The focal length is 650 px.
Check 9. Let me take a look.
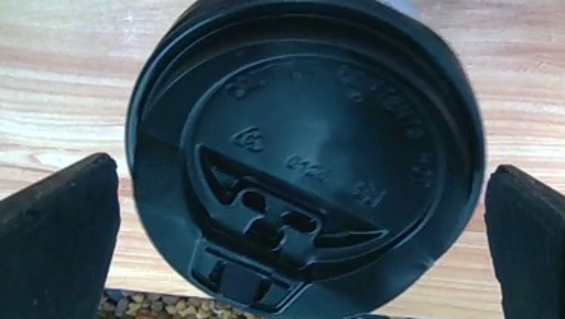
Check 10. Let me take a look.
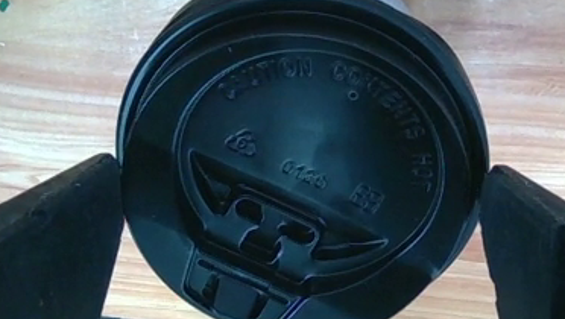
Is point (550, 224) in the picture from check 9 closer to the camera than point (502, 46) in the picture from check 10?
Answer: yep
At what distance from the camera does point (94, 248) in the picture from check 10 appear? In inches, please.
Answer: 5.4
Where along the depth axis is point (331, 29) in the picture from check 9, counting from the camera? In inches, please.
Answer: 5.0
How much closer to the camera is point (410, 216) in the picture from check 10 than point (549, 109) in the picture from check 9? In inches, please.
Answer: 4.9
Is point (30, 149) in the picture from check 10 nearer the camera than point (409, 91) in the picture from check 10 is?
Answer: nope
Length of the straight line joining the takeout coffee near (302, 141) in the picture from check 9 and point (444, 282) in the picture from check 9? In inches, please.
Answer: 8.3
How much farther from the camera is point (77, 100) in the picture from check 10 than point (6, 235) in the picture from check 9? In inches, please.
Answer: 7.0
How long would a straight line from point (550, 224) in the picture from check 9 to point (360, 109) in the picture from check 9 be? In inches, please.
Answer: 1.7
